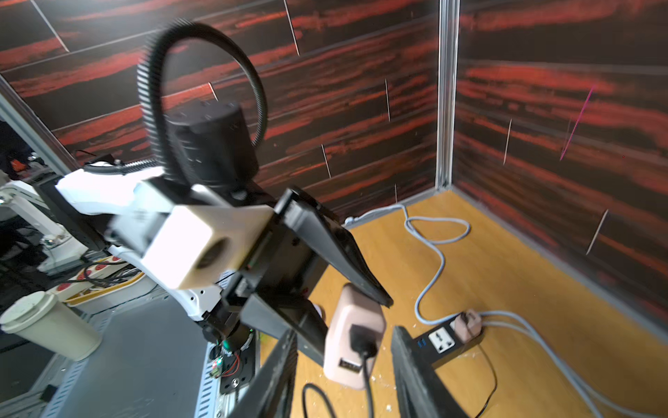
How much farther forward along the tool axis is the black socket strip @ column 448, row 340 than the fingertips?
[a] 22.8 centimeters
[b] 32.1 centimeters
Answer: [a]
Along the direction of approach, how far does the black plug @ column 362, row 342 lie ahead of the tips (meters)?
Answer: 0.018 meters
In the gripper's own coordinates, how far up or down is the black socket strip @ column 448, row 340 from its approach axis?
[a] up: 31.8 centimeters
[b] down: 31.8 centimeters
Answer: [b]
